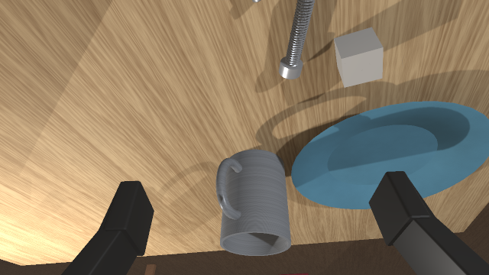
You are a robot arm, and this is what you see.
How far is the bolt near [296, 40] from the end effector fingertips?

It's 12.8 centimetres.

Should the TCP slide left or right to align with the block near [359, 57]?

Right, that's it.

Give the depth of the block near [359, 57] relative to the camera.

Looks like 19.5 centimetres.

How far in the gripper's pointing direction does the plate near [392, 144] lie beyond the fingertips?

About 13.7 centimetres.

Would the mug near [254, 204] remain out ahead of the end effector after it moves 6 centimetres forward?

Yes.

